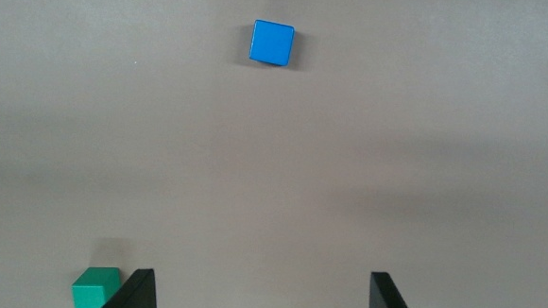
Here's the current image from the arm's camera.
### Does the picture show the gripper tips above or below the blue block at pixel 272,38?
Below.

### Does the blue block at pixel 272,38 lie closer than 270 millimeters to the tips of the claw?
No.

